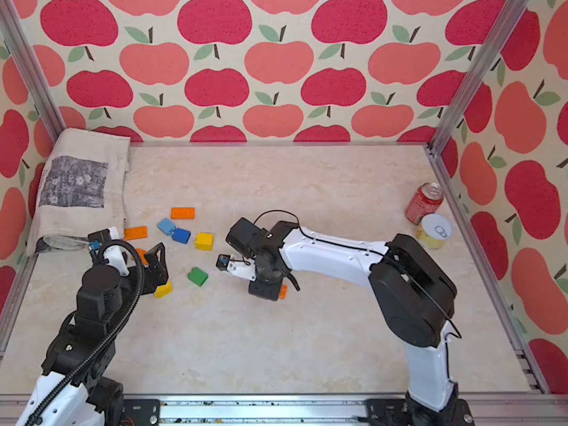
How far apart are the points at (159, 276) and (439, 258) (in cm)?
70.8
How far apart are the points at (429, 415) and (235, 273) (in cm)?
42.5
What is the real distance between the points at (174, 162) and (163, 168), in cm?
3.9
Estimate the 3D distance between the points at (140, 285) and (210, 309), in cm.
34.6
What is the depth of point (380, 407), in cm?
76.2
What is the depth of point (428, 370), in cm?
58.5
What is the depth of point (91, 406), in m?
0.638
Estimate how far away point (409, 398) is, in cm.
66.0
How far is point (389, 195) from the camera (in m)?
1.118
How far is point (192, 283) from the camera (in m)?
0.943
